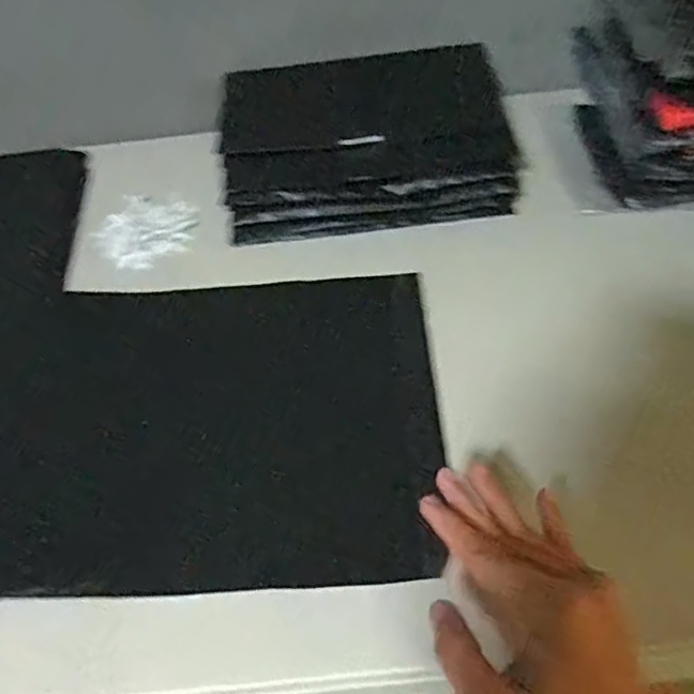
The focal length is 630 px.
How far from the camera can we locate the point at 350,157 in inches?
23.64

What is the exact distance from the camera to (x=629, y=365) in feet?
1.609

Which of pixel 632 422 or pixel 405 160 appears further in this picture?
pixel 405 160

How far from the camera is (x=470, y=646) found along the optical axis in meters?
0.298

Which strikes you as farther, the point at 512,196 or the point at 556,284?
the point at 512,196

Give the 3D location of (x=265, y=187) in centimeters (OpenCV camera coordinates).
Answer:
(-7.7, -15.0, 59.1)

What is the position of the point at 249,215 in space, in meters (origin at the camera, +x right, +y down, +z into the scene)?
(-0.093, -0.125, 0.597)

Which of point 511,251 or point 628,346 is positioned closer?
point 628,346

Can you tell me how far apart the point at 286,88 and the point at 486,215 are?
0.781 ft

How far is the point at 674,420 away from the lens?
45.5 cm

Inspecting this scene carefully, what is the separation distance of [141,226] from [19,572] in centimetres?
34.9

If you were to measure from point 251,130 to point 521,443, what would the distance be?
0.383 meters

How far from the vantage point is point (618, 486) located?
43.5 centimetres

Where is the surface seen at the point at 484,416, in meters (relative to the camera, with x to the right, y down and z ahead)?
(0.103, 0.052, 0.470)

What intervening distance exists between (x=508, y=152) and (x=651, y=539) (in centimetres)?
36.3

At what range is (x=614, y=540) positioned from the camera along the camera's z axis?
411mm

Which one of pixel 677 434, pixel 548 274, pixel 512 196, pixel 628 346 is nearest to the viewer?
pixel 677 434

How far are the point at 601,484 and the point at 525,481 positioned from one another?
6.5 cm

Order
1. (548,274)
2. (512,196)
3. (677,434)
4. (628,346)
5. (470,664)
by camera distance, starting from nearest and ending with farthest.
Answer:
(470,664) < (677,434) < (628,346) < (548,274) < (512,196)

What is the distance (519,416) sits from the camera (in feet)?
1.553

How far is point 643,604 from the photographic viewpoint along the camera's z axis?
38.6 cm

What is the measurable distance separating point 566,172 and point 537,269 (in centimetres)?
13.9

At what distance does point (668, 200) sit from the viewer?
0.589 m
